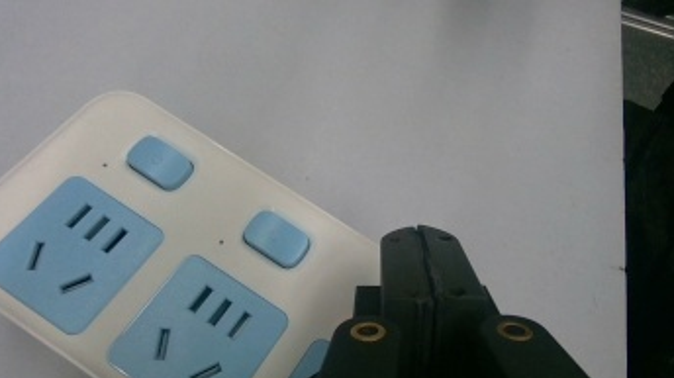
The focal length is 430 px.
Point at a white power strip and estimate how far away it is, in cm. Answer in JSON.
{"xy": [169, 269], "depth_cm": 11.6}
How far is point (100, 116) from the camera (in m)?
0.129
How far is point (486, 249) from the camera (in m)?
0.164
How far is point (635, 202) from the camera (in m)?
0.294
